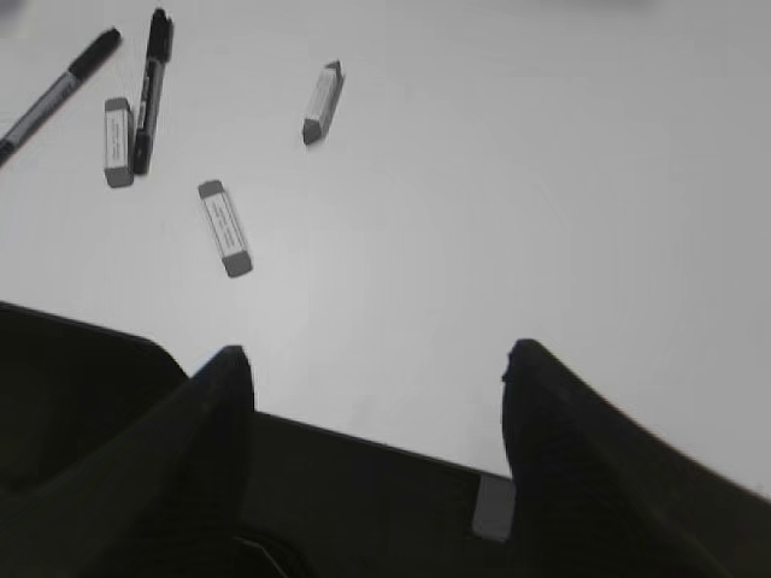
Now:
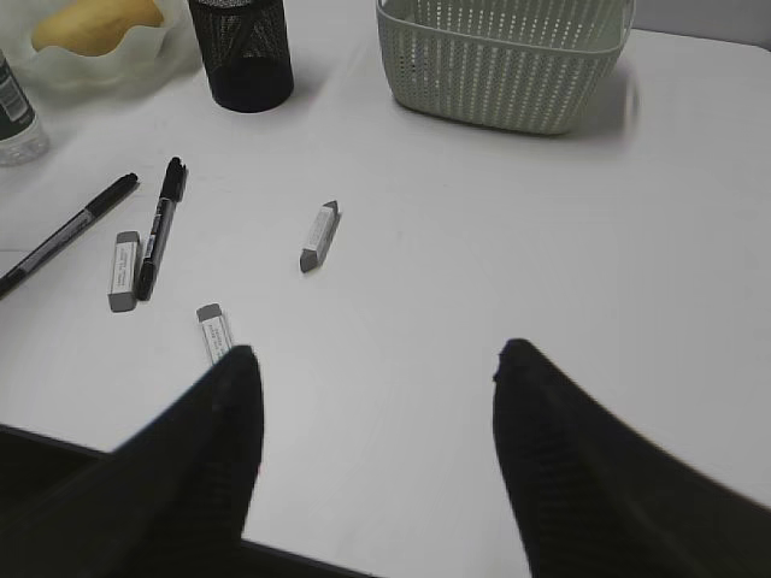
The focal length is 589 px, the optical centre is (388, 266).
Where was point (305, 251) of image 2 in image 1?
[307, 121]
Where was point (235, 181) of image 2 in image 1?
[227, 37]
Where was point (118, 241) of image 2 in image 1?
[107, 109]
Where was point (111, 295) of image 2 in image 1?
[107, 170]
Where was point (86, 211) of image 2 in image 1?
[69, 74]
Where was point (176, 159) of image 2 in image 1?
[160, 12]
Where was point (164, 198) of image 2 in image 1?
[151, 58]
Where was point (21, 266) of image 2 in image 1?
[8, 138]
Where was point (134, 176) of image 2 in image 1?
[116, 32]
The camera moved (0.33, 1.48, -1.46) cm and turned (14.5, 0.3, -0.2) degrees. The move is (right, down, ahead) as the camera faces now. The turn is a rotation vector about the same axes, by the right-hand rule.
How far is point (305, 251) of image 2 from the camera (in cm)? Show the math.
In image 1: (307, 121)
Lens distortion: small
Without the rotation = (307, 121) rotated by (-14.5, -0.3, 0.2) degrees = (306, 273)
Shift in y = 273 - 251 = 22 px
Pixels from centre = 273 - 266 = 7 px
Depth = (focal length * move down - pixels from centre * move ahead) / shift = (589 * 1.48 - 7 * (-1.46)) / 22 = (871.72 - (-10.22)) / 22 = 881.94 / 22 = 40.1 cm
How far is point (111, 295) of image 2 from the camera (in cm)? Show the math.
In image 1: (107, 170)
Lens distortion: small
Without the rotation = (107, 170) rotated by (-14.5, -0.3, 0.2) degrees = (106, 319)
Shift in y = 319 - 295 = 24 px
Pixels from centre = 319 - 266 = 53 px
Depth = (focal length * move down - pixels from centre * move ahead) / shift = (589 * 1.48 - 53 * (-1.46)) / 24 = (871.72 - (-77.38)) / 24 = 949.1 / 24 = 39.5 cm
